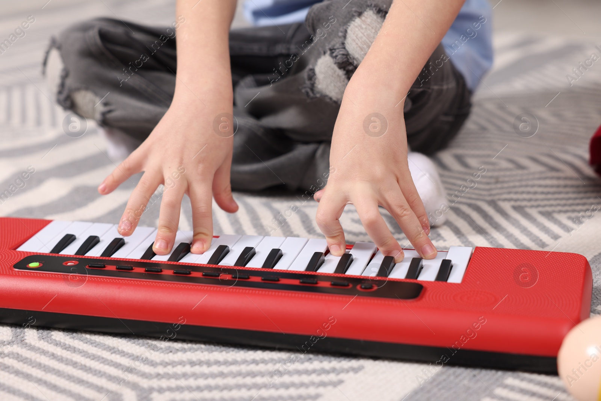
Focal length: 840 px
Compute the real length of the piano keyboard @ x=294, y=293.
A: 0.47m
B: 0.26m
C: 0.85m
A
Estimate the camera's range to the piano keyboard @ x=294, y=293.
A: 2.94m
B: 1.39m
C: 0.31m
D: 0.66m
D
